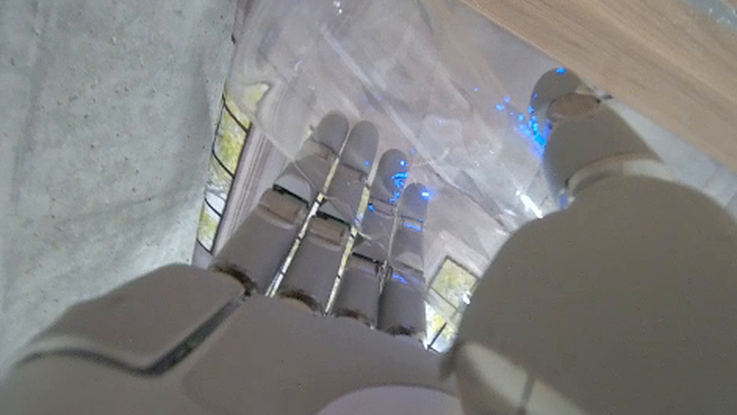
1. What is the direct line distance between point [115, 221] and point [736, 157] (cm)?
88.8
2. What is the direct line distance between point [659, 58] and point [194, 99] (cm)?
67.0
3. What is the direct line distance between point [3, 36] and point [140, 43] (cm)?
15.6
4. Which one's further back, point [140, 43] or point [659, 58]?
point [140, 43]
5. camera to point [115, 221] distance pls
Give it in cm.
60.9
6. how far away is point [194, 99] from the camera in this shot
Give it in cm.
65.7
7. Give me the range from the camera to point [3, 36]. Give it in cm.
36.9
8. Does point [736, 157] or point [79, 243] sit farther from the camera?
point [79, 243]
